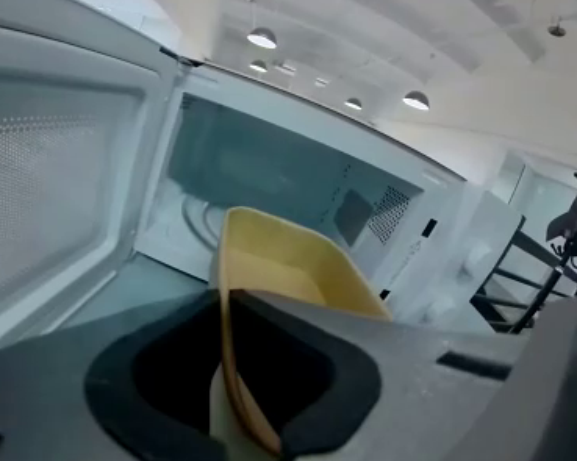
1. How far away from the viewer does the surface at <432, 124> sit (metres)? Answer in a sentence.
Relative to the camera, the surface at <432, 124> sits at a depth of 5.161 m.
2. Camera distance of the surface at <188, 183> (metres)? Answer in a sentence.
The surface at <188, 183> is at a depth of 0.397 m.
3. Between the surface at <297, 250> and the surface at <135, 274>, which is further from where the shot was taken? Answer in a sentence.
Of the pair the surface at <135, 274> and the surface at <297, 250>, the one farther out is the surface at <135, 274>.
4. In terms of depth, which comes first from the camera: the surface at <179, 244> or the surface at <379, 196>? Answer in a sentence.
Looking at the surface at <179, 244> and the surface at <379, 196>, what sits nearer the lens is the surface at <179, 244>.
